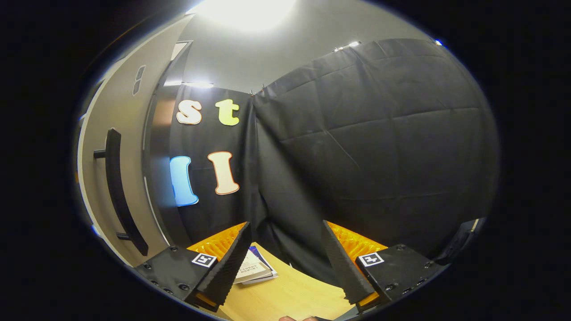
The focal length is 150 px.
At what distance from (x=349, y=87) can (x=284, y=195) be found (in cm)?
77.9

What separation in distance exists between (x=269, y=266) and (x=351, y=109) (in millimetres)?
941

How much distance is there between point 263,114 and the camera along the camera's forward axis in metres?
1.01

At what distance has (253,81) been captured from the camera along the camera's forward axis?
1.25 meters

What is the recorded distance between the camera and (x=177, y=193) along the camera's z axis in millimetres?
545

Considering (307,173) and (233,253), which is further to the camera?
(307,173)

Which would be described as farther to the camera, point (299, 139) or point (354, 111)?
point (299, 139)

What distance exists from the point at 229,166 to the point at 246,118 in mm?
494

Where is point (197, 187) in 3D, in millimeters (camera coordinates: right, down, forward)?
(-528, 158, 702)

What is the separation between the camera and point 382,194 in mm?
492

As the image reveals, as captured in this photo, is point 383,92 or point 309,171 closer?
point 383,92

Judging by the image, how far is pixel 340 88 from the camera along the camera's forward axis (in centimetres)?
59.7

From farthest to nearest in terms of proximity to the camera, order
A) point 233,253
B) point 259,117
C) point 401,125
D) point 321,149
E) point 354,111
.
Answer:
point 259,117, point 321,149, point 354,111, point 401,125, point 233,253

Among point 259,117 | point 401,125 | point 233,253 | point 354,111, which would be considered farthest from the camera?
point 259,117

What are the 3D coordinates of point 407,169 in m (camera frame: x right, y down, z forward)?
(0.483, 0.025, 0.415)

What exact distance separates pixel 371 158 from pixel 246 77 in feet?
5.04

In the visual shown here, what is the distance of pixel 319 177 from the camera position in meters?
0.70

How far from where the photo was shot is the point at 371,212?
518mm

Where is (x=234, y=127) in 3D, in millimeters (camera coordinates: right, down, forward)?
(-403, -318, 1003)

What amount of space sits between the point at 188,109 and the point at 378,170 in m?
1.17

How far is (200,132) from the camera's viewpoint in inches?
31.04

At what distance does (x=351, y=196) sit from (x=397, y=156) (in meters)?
0.29

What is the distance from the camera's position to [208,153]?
2.651 ft
